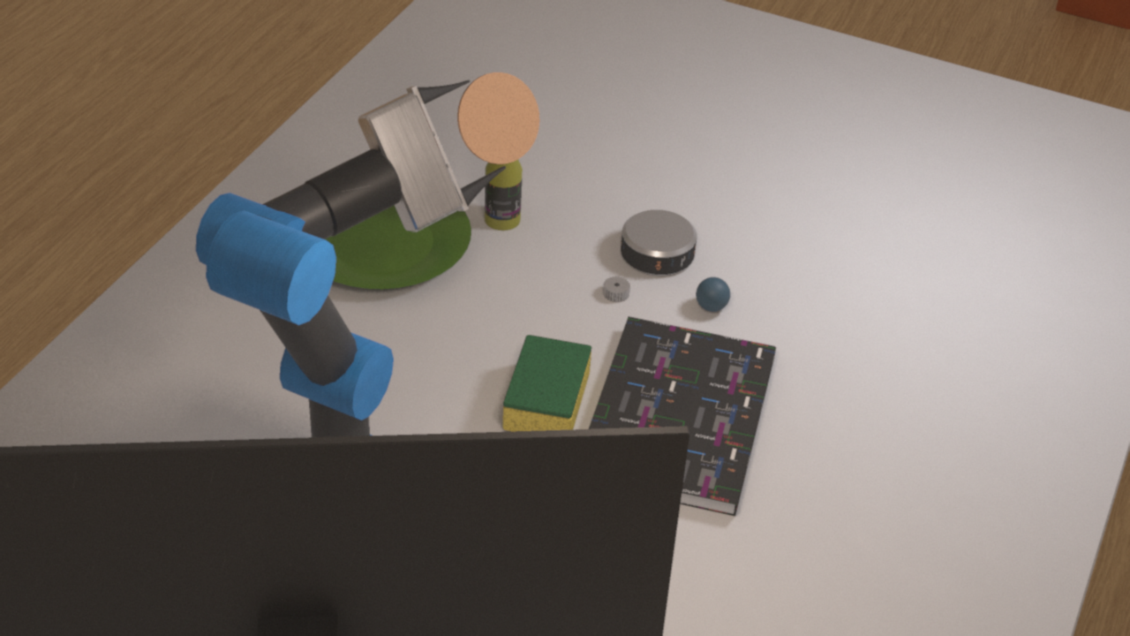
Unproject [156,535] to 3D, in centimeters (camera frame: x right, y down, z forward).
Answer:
(-26.9, 14.3, 112.8)

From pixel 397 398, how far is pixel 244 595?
0.597m

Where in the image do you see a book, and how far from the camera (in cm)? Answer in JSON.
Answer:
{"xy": [693, 396], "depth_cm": 176.0}

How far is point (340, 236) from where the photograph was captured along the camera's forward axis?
195.0 centimetres

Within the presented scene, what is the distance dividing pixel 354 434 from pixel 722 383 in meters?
0.407

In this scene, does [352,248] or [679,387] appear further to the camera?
[352,248]

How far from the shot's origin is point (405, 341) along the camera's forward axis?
182.8 centimetres

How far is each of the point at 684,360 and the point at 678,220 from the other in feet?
0.714

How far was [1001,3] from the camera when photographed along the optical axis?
4225mm

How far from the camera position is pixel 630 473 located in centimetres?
112.8

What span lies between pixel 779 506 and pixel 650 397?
0.588 feet

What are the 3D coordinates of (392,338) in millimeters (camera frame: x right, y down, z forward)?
(-185, 22, 1830)

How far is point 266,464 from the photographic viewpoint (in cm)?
109.3

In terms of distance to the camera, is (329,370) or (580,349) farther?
(580,349)

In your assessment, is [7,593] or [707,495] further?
[707,495]

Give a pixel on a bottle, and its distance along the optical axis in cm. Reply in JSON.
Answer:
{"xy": [503, 196], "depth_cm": 194.5}

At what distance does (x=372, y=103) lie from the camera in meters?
2.160

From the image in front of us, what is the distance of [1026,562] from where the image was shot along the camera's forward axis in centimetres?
163.3

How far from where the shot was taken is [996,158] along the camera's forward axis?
2.133 m
